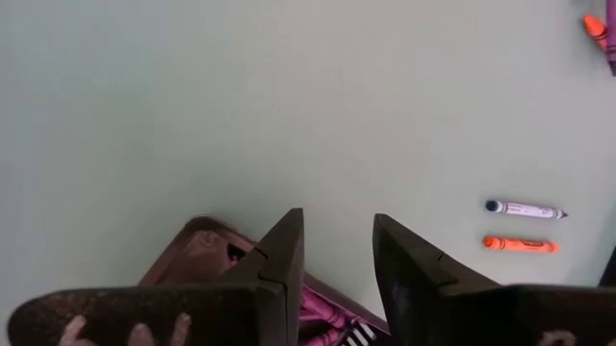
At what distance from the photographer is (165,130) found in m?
0.157

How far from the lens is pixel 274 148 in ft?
0.581

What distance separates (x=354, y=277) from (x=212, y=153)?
0.125 meters

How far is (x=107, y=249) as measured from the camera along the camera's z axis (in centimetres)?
15.9

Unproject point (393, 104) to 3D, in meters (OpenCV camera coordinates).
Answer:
(0.052, -0.044, 0.195)

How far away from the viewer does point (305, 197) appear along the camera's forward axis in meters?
0.189

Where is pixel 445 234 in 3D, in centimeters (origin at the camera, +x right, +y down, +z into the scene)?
(10.0, 4.5, 23.2)

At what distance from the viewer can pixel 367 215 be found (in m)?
0.206

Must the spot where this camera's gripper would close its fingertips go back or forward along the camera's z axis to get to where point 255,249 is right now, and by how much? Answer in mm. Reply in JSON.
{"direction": "back", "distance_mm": 33}

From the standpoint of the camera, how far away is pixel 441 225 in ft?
0.753

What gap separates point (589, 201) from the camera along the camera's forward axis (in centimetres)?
28.5

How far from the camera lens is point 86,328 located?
38 millimetres

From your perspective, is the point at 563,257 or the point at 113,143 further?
the point at 563,257

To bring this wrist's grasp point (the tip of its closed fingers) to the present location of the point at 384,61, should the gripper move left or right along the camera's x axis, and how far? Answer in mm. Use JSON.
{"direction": "right", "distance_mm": 34}

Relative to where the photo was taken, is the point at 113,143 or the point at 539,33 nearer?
the point at 113,143

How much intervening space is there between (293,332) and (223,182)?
10.6 cm

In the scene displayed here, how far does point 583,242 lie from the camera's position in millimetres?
295

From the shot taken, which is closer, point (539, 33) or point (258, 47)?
point (258, 47)

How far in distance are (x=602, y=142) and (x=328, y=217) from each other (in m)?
0.262

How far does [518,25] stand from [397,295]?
0.223 meters

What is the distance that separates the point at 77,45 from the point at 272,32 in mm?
90

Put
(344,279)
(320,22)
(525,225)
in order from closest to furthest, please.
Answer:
1. (320,22)
2. (344,279)
3. (525,225)

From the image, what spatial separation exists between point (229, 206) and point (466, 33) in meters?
0.184

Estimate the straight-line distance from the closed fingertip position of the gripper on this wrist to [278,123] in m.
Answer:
0.086

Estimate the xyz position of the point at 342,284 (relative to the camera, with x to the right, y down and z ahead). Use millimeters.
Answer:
(22, 74, 210)

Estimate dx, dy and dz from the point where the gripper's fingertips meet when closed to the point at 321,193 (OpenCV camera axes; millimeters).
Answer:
(-3, -7, 83)

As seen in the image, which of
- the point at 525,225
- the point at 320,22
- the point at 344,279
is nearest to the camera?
the point at 320,22
